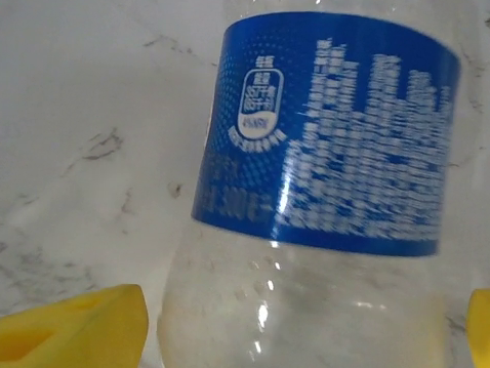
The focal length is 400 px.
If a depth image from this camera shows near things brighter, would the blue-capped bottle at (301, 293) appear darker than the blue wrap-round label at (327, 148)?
yes
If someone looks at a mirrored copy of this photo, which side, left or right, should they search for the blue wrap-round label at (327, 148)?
left
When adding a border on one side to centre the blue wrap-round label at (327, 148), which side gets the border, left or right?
right
